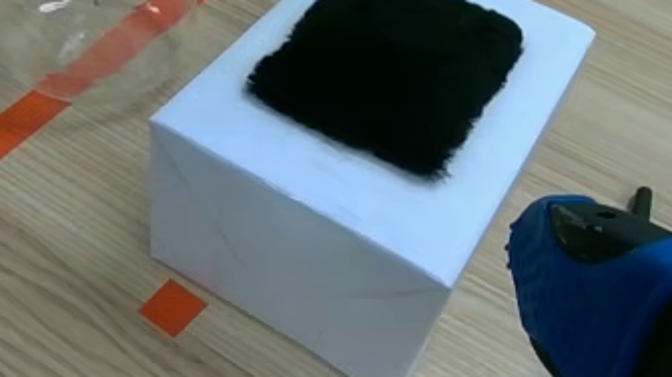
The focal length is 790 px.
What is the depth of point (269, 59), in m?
0.28
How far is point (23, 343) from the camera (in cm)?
29.1
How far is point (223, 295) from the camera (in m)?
0.31
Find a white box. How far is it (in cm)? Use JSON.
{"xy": [342, 251], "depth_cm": 24.7}
